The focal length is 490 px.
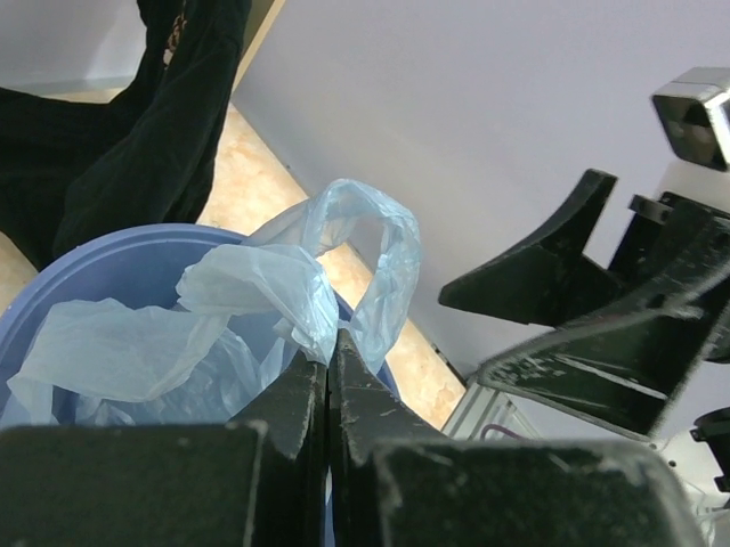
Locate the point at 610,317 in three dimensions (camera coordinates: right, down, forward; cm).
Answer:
(10.5, 1.9, 21.9)

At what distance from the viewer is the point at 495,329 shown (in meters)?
0.82

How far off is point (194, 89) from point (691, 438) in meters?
0.55

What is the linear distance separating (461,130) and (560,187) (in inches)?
6.49

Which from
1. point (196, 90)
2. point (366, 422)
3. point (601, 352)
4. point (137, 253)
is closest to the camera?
point (366, 422)

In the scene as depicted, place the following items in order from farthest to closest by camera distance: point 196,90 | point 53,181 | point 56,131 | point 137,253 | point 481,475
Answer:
point 56,131, point 53,181, point 137,253, point 196,90, point 481,475

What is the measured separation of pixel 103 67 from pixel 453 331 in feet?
2.28

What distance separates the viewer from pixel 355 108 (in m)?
0.82

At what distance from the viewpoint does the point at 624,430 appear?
230 millimetres

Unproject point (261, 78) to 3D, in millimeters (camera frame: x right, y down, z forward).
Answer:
(-192, -361, 895)

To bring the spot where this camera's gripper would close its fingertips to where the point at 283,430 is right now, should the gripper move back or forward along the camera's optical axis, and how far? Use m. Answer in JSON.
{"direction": "back", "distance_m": 0.073}

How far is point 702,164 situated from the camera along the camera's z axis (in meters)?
0.25

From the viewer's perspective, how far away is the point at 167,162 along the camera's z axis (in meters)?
0.27

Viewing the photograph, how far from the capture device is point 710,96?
22.3cm

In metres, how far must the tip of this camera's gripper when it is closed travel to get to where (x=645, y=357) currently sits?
0.16

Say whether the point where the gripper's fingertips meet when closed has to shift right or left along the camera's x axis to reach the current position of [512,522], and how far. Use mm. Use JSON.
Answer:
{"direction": "right", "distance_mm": 20}

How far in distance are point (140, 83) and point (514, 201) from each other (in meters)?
0.55

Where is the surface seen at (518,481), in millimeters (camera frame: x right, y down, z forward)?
(10, 13, 32)

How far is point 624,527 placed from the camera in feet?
0.10

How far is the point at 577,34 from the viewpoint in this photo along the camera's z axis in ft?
2.07

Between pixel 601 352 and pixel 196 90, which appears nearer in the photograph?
pixel 601 352

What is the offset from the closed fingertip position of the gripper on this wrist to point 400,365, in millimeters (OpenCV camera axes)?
(65, 123, 622)

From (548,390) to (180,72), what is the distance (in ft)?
0.84

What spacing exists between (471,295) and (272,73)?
0.72 meters

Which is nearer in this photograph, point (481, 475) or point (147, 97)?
point (481, 475)

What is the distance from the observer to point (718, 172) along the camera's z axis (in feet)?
0.79

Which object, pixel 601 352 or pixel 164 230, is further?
pixel 164 230
